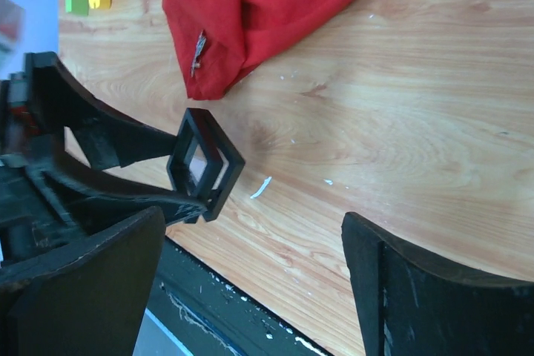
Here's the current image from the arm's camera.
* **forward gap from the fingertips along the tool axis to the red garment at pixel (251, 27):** 0.185 meters
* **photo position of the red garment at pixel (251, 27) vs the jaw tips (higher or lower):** higher
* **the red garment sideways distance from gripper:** left: 0.006 meters
